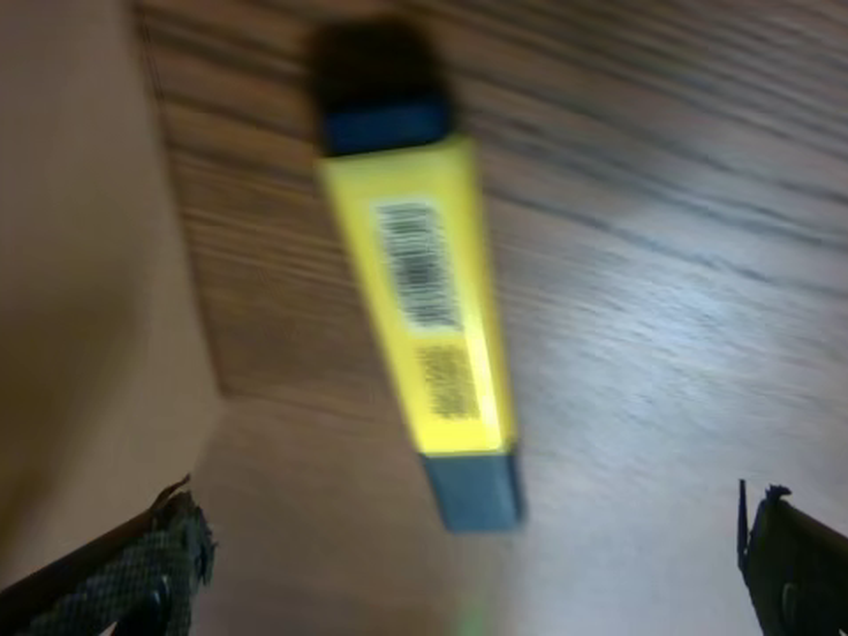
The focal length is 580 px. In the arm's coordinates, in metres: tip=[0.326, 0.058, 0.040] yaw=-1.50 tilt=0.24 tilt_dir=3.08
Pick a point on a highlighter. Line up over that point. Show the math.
Highlighter: at (421, 336)
Where the gripper would land: (483, 374)
Gap right in the picture ≈ -0.012 m
Gap up in the picture ≈ 0.010 m
Picture right, in the arm's axes = (cos(yaw), sin(yaw)) = (cos(-1.50), sin(-1.50)) = (0.071, -0.997)
Picture up, in the arm's axes = (-sin(yaw), cos(yaw)) = (0.997, 0.071)
Move = gap right × picture right + gap up × picture up = -0.012 × (0.071, -0.997) + 0.010 × (0.997, 0.071) = (0.009, 0.013) m
Target = tip + move = (0.326, 0.058) + (0.009, 0.013) = (0.335, 0.071) m
Distance to move = √(0.009² + 0.013²) = 0.016 m
Already lined up (within 0.02 m)? 0.016 < 0.02, so yes
